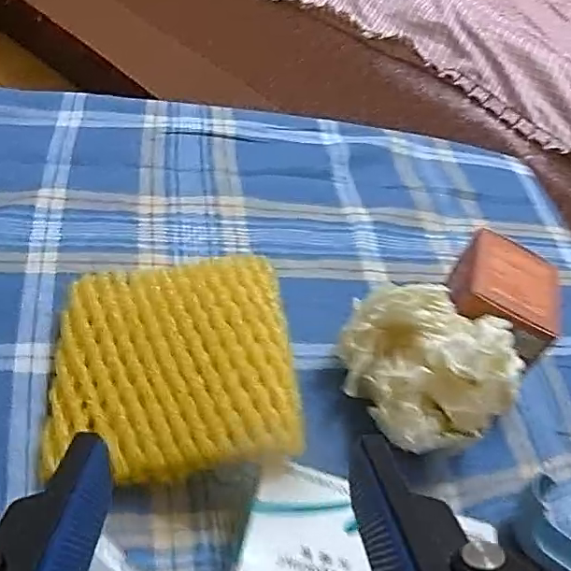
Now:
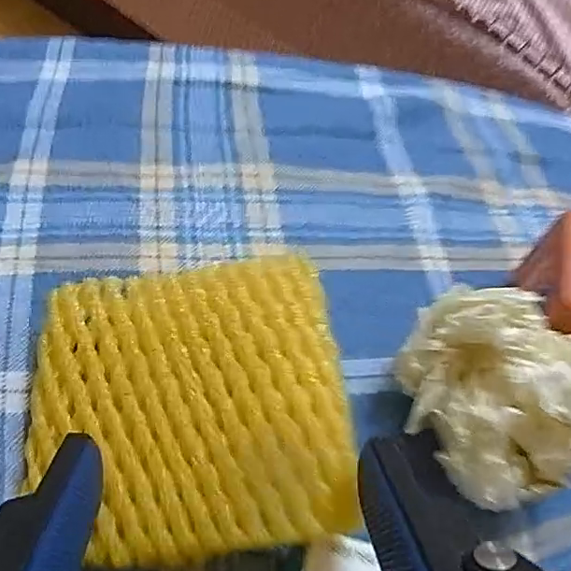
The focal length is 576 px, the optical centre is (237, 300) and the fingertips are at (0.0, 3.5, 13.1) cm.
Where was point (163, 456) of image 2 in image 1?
[156, 394]
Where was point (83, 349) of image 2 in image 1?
[97, 321]
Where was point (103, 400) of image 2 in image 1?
[111, 357]
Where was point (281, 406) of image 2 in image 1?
[244, 359]
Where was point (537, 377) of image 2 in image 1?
[444, 344]
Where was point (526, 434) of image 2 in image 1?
[436, 388]
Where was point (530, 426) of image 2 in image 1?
[438, 381]
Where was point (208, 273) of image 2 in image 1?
[192, 268]
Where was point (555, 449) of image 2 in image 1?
[463, 403]
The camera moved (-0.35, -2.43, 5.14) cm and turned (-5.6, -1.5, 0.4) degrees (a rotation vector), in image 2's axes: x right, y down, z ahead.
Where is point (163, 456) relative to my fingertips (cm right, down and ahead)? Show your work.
Same point in image 1: (156, 394)
Lens distortion: small
With the camera's turn undone = (156, 394) rotated by (5.6, 1.5, -0.4) degrees = (173, 337)
Shift in y = 337 − 456 = -119 px
Pixels from centre = 337 − 300 = 37 px
Depth = (focal length × move down − pixels from centre × move ahead) ÷ shift = (576 × (-2.43) − 37 × 5.14) ÷ (-119) = (-1399.68 − 190.18) ÷ (-119) = -1589.86 ÷ (-119) = 13.4 cm
Right of the camera = (x − centre x) × depth ÷ focal length = (163 − 237) × 13.4 ÷ 576 = -1.7 cm
Down from the camera = (y − centre y) × depth ÷ focal length = (456 − 300) × 13.4 ÷ 576 = 3.6 cm
Offset = (right, down, depth) − fingertips = (-1.7, 3.6, 13.4) − (0.0, 3.5, 13.1) = (-1.7, 0.1, 0.3) cm
Would closing now pinch that exact spot? yes
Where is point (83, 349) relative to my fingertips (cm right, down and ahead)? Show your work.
Same point in image 1: (97, 321)
Lens distortion: small
With the camera's turn undone = (97, 321) rotated by (5.6, 1.5, -0.4) degrees = (113, 266)
Shift in y = 266 − 349 = -83 px
Pixels from centre = 266 − 300 = -34 px
Depth = (focal length × move down − pixels from centre × move ahead) ÷ shift = (576 × (-2.43) − (-34) × 5.14) ÷ (-83) = (-1399.68 − (-174.76)) ÷ (-83) = -1224.92 ÷ (-83) = 14.8 cm
Right of the camera = (x − centre x) × depth ÷ focal length = (83 − 237) × 14.8 ÷ 576 = -4.0 cm
Down from the camera = (y − centre y) × depth ÷ focal length = (349 − 300) × 14.8 ÷ 576 = 1.3 cm
Offset = (right, down, depth) − fingertips = (-4.0, 1.3, 14.8) − (0.0, 3.5, 13.1) = (-4.0, -2.2, 1.7) cm
Would closing now pinch that exact spot? no
